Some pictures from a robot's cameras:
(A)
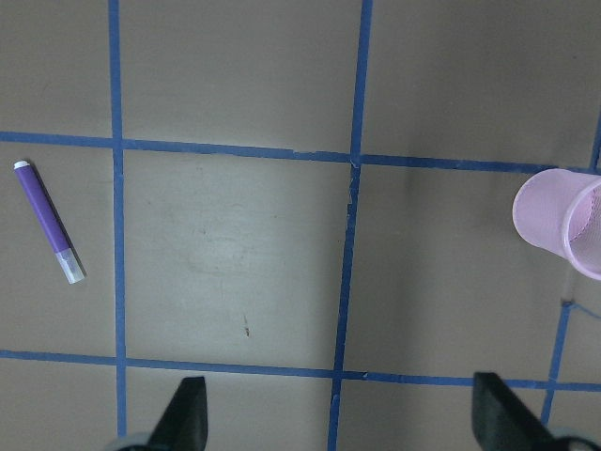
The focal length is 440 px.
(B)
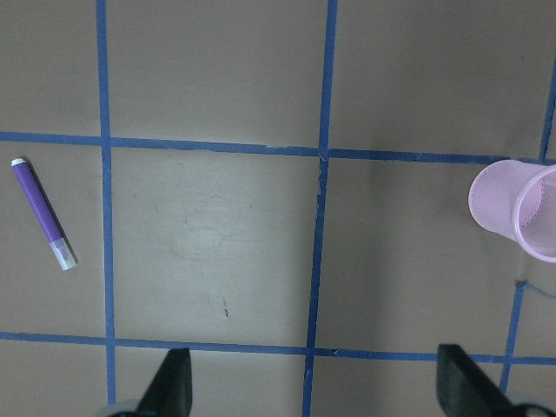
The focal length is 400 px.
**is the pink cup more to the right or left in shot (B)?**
right

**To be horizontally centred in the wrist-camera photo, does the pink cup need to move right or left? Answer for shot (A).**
left

